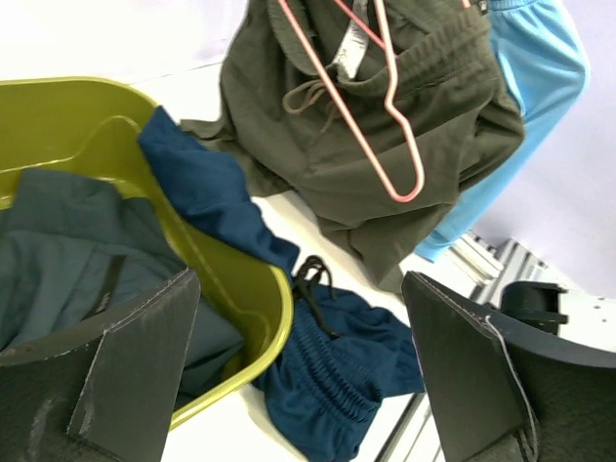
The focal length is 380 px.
camera range to the worktop at (190, 89) (mm):
754
distance camera to the surface at (548, 314) (mm):
439
camera depth of the surface at (223, 52) (mm):
864
